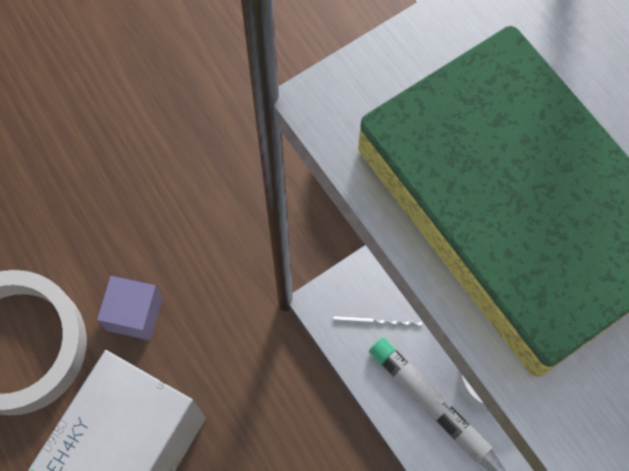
[request] Camera-to-marker at x=435, y=405 range?
[reply] approximately 24.6 in
[request] The cube at x=130, y=307 is how far from the camera?
[reply] approximately 25.4 in
[request] Give me the depth of the point at x=483, y=201.
[reply] approximately 13.1 in
[request] Can you measure the cube at x=130, y=307 to the marker at x=435, y=405?
[reply] approximately 8.5 in
[request] Nearer to camera: the point at x=576, y=19, or the sponge at x=512, y=194?
[reply] the sponge at x=512, y=194
[request] Checking: how far is the sponge at x=512, y=194 from the point at x=76, y=361?
[reply] approximately 15.9 in
